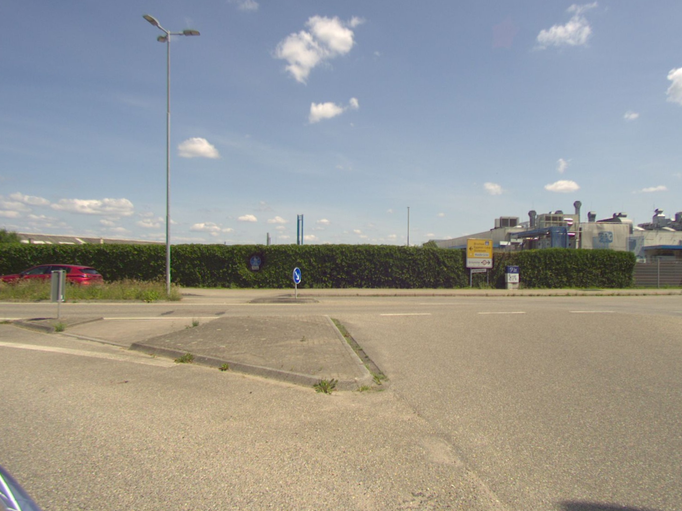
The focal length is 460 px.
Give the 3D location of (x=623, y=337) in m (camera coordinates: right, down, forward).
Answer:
(5.70, 1.62, 8.99)

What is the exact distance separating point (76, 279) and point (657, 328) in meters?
21.3

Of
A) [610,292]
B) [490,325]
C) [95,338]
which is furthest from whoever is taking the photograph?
[610,292]

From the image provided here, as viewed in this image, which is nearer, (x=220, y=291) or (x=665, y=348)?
(x=665, y=348)

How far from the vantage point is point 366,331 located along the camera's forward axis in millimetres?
10606

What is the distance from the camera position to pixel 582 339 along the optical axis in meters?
8.75

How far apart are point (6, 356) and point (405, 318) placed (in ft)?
29.2

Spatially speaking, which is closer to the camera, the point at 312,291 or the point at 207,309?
the point at 207,309

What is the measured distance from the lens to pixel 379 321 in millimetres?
12497

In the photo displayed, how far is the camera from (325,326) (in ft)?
35.0

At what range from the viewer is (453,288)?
90.0 feet

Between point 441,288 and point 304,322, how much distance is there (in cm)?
1732

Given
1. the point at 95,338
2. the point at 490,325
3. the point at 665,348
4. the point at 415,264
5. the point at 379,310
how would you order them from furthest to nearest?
the point at 415,264 → the point at 379,310 → the point at 490,325 → the point at 95,338 → the point at 665,348

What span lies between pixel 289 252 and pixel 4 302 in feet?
43.3

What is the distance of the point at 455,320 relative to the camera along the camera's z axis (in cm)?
1246

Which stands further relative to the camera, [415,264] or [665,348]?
[415,264]

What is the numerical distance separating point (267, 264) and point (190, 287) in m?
4.42

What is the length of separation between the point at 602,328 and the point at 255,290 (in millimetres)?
19335

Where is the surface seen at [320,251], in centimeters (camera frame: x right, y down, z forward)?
(-112, -22, 2663)

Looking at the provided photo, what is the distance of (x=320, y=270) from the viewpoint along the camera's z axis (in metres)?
26.6

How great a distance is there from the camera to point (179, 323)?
484 inches

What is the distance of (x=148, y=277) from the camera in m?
26.3

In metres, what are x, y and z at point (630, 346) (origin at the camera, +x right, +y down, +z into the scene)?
(5.19, 1.59, 7.97)
